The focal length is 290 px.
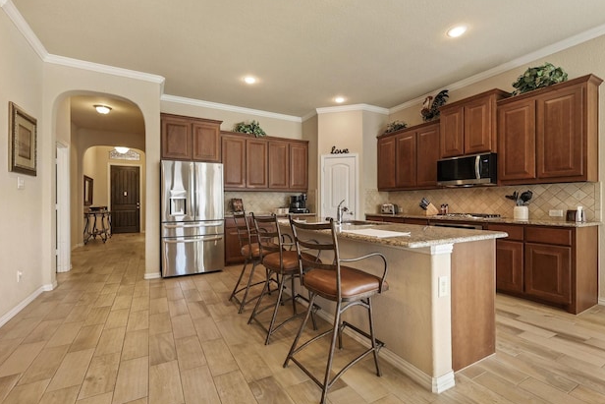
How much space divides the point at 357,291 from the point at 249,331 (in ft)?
4.09

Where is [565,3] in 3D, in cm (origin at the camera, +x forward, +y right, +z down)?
(264, 240, -182)

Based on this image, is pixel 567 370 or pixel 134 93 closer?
pixel 567 370

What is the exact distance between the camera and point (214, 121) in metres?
4.73

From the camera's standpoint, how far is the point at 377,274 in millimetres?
2098

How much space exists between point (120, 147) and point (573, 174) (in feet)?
30.3

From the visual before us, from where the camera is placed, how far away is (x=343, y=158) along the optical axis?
17.9 feet

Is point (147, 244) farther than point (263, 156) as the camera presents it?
No

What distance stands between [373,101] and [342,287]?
438 cm

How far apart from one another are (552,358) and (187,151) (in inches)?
189

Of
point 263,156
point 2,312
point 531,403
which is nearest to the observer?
point 531,403

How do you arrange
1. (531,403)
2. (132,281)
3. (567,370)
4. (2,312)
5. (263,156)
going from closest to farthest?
(531,403)
(567,370)
(2,312)
(132,281)
(263,156)

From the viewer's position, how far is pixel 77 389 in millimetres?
1688

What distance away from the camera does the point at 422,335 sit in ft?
5.77

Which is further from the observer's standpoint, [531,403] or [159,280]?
[159,280]

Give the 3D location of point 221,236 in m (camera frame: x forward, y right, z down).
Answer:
(4.56, -1.29, 0.55)

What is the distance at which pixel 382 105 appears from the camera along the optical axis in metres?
5.44

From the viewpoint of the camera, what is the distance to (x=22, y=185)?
2.93 meters

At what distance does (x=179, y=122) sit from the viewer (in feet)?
14.8

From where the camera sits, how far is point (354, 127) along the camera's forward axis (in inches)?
215

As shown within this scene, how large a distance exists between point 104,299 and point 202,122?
286cm

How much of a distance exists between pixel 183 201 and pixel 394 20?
3499mm

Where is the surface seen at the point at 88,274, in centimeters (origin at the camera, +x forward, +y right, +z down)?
(433, -324, 110)
